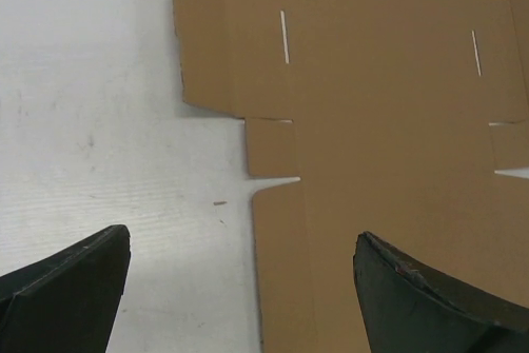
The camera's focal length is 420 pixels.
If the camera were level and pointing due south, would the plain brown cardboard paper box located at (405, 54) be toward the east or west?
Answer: west
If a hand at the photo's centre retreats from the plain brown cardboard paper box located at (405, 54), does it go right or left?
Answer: left
